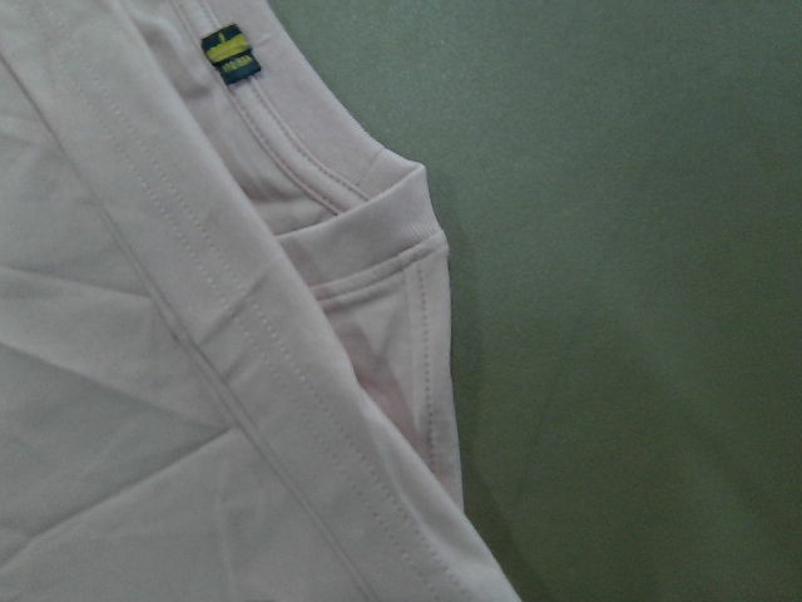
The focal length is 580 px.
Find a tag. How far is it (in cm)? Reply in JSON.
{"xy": [232, 57], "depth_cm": 16.5}
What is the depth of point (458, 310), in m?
0.157
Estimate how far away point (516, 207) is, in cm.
16.0
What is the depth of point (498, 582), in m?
0.146
